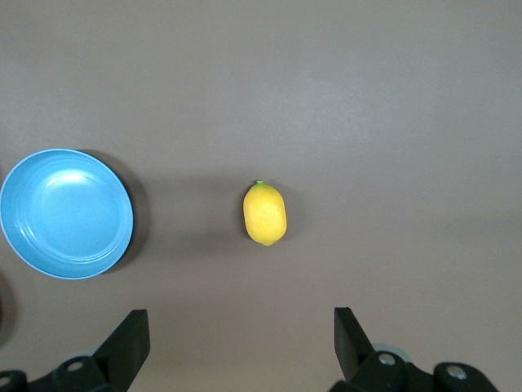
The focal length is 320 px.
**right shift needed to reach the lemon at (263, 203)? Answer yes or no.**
yes

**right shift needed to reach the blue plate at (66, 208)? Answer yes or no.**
no

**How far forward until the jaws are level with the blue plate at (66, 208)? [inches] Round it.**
13 in or so.

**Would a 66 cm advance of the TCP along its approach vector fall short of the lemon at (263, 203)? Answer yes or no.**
no

